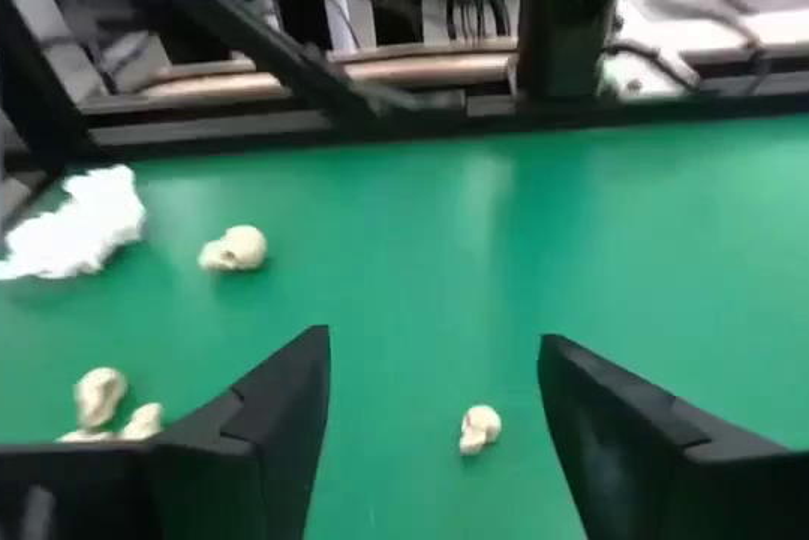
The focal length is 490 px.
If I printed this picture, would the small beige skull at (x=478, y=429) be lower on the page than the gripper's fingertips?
yes
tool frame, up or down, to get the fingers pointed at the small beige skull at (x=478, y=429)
down
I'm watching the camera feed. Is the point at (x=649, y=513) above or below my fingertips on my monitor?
below
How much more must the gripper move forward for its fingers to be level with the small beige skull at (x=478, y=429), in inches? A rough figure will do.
2
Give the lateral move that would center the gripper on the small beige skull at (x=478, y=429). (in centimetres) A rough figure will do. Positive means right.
2
